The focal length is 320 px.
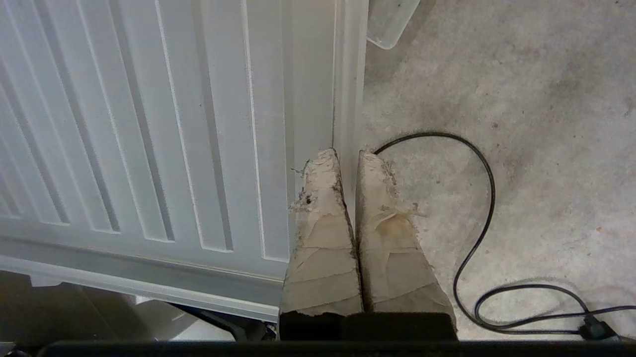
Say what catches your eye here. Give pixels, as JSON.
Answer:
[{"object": "box", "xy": [392, 25]}, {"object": "black cable", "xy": [487, 223]}]

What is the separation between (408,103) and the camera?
1.499ft

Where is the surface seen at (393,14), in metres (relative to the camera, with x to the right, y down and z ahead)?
(0.099, -0.221, 0.418)

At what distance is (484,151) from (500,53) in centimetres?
13.9

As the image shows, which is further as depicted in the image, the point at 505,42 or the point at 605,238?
the point at 605,238

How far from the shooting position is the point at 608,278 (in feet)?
1.820

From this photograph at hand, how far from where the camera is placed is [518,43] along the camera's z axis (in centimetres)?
42.6

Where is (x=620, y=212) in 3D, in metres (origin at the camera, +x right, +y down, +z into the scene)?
(0.486, 0.051, 0.509)

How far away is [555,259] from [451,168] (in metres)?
0.261

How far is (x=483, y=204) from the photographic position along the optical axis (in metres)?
0.507

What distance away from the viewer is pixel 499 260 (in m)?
0.548

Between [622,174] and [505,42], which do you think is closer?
[505,42]

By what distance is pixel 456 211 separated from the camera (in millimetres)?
512

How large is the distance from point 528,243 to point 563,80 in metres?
0.265

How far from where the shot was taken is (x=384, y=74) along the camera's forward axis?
0.445m

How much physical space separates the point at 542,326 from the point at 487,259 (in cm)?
20.5

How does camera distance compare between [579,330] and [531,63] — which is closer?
[531,63]

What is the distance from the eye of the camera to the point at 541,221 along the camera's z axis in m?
0.518
